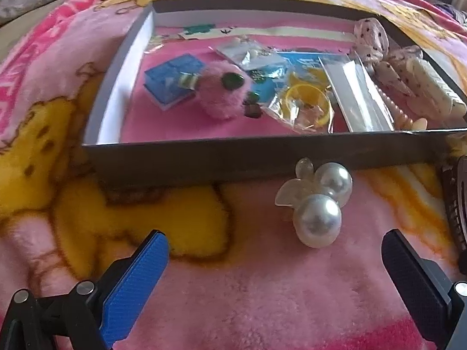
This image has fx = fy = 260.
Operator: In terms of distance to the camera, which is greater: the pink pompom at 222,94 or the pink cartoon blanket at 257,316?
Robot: The pink pompom
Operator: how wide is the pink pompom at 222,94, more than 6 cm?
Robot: No
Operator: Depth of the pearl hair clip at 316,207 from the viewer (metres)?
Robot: About 0.124 m
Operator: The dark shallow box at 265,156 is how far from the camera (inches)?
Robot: About 5.4 in
